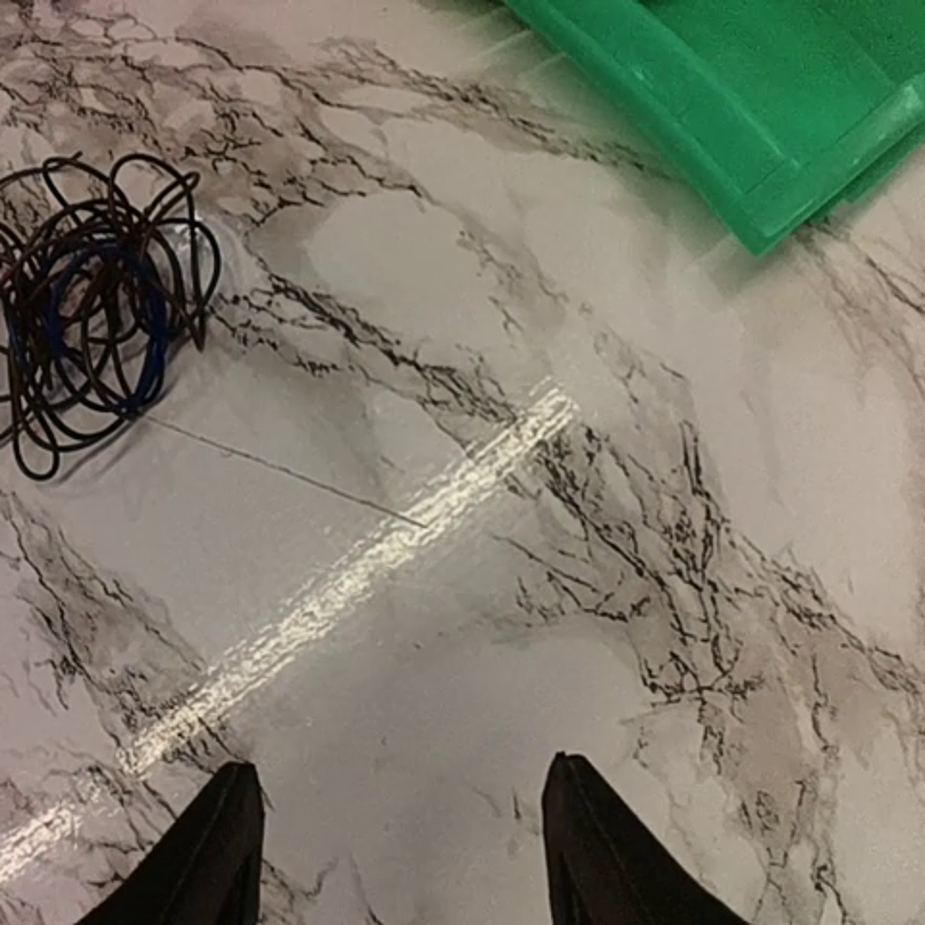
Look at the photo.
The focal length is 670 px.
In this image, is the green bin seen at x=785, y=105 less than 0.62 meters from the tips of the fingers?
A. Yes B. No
A
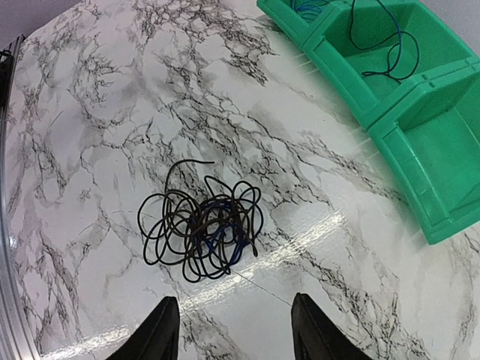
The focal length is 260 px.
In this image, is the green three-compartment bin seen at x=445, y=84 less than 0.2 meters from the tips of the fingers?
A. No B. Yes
A
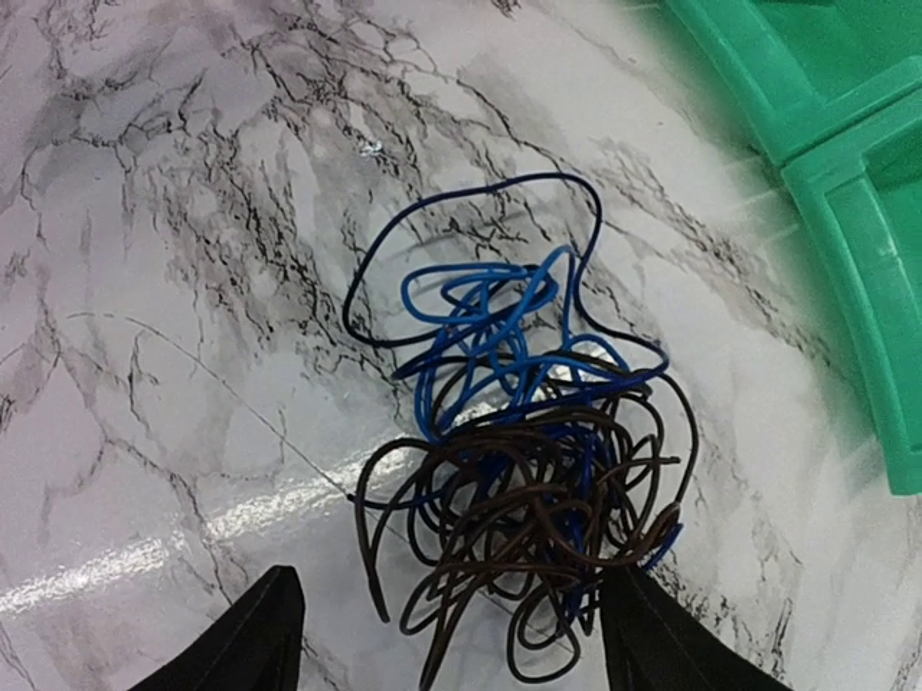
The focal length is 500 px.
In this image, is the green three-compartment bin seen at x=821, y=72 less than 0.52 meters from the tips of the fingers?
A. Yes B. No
A
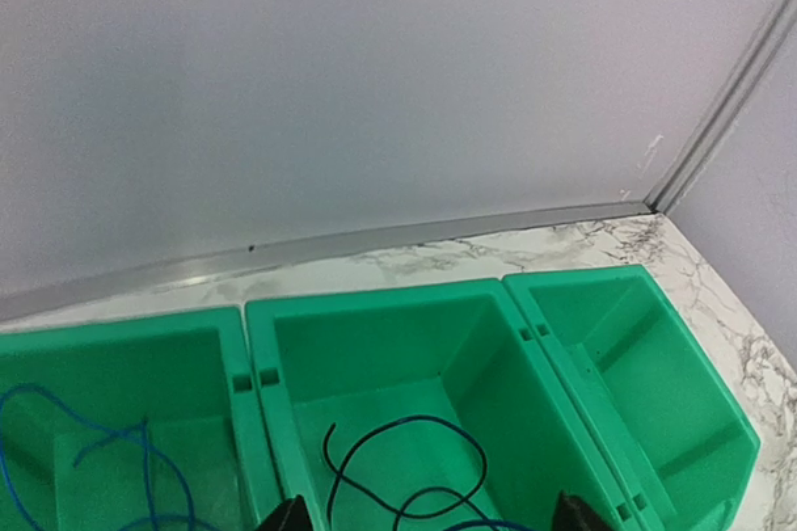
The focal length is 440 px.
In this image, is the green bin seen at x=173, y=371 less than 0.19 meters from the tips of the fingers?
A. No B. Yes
B
